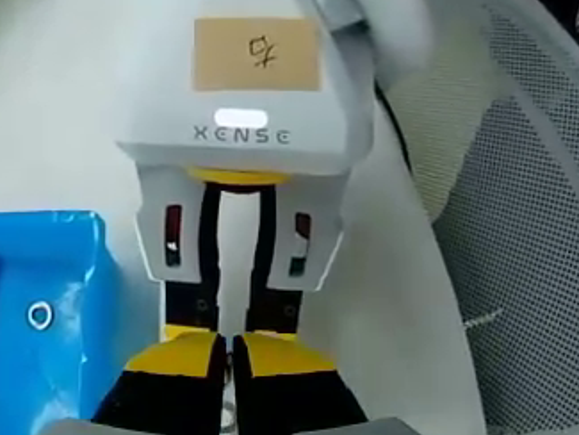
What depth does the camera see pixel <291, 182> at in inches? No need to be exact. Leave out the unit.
6

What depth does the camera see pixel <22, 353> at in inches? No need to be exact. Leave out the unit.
7

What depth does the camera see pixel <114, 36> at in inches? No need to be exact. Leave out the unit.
14

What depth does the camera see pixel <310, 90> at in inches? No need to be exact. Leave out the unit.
3

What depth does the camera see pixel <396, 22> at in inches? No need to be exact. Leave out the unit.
3

